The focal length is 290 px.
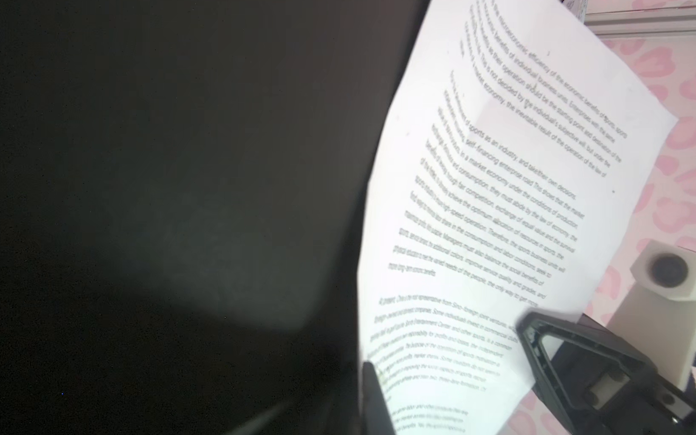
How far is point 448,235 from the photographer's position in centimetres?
13.0

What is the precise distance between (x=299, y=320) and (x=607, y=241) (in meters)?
0.220

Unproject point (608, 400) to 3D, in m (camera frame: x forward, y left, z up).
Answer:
(0.178, -0.168, -0.110)

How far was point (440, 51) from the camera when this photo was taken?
0.320ft

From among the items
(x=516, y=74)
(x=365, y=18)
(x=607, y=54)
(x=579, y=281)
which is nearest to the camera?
(x=365, y=18)

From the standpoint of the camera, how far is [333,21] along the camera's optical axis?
0.198 ft

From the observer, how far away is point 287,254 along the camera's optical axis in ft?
0.218

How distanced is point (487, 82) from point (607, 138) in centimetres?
10.0

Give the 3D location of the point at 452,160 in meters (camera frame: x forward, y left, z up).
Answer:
(0.121, -0.045, 0.023)

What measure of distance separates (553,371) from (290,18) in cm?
23.6

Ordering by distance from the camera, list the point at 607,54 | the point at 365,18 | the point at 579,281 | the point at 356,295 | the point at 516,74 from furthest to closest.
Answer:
the point at 579,281
the point at 607,54
the point at 516,74
the point at 356,295
the point at 365,18

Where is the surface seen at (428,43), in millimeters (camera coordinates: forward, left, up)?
(92, -27, 53)

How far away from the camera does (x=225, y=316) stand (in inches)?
2.25

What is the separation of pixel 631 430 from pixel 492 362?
0.093 meters

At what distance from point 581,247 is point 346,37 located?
0.645 feet

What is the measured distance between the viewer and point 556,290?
18.1 cm

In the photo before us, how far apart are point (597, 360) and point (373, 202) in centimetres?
20.9

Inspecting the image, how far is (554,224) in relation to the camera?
0.535 feet

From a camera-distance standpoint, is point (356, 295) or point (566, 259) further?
point (566, 259)

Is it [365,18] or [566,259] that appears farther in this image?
[566,259]

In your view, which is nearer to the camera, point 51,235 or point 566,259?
point 51,235

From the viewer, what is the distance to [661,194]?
0.524 meters

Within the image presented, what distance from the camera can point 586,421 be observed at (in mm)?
180
